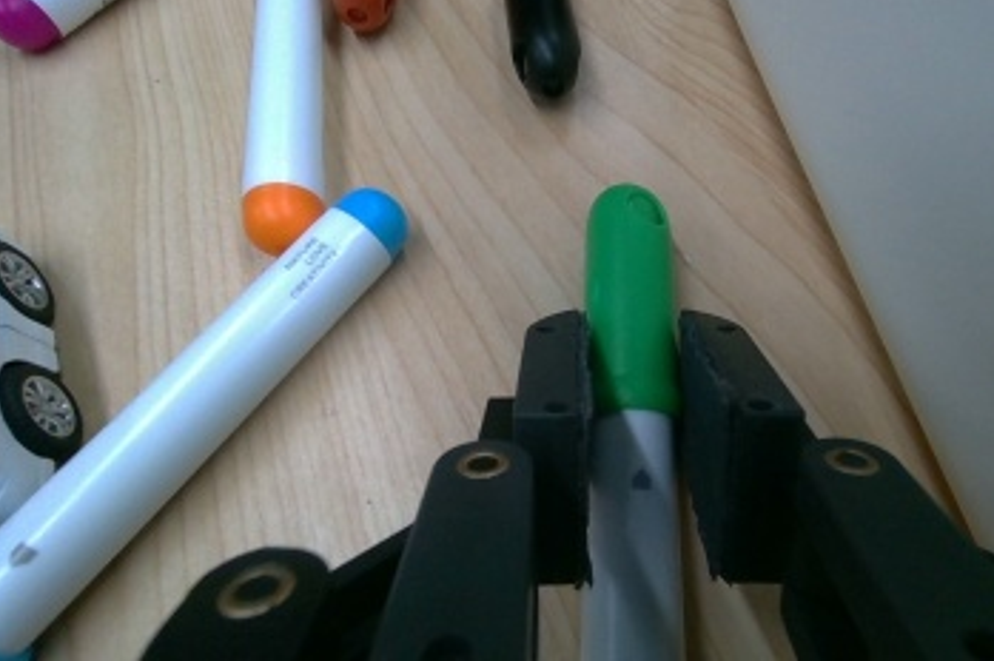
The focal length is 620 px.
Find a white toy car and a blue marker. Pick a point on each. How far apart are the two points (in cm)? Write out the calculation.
White toy car: pixel (29, 420), depth ≈ 9.8 cm
Blue marker: pixel (46, 554), depth ≈ 8.7 cm
Difference across the image ≈ 2.1 cm
Depth difference = 9.8 − 8.7 = 1.1 cm
Total distance = √(difference across the image² + depth difference²) = √(2.1² + 1.1²) = 2.4 cm
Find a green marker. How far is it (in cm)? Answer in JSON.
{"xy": [633, 596], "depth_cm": 7.7}
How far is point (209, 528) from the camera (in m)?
0.103
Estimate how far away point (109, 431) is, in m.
0.095
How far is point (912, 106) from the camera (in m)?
0.090
